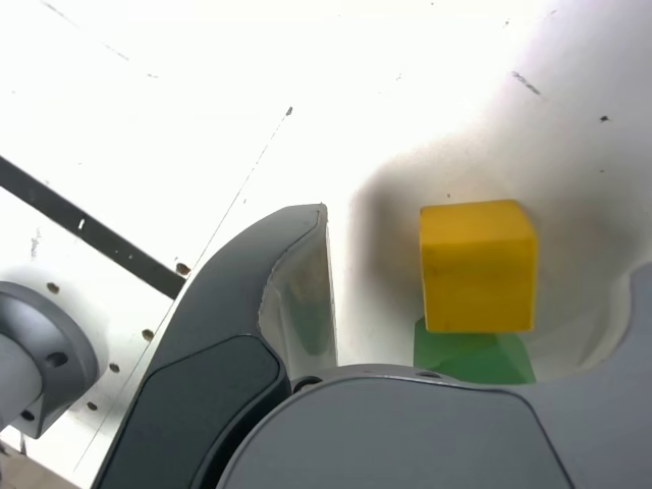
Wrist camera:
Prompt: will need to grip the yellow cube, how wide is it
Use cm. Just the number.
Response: 3.9

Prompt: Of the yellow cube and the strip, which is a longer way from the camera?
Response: strip

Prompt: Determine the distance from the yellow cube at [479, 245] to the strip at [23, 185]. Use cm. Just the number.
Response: 24.7

